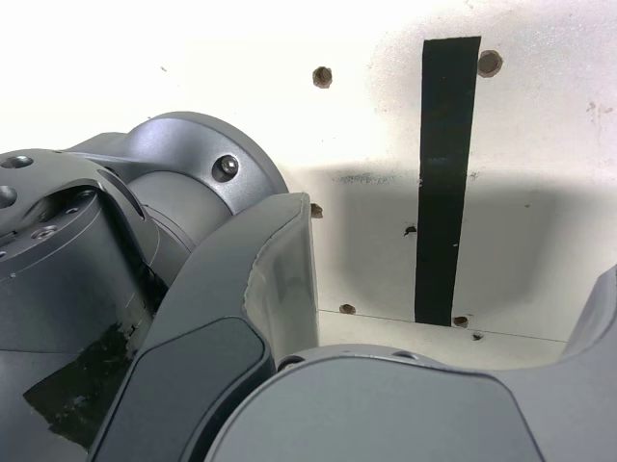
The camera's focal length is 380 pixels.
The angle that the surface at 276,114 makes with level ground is 0 deg.
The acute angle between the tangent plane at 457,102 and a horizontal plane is 0 deg.
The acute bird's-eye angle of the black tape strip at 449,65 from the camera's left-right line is 83 deg.
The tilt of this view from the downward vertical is 38 deg.
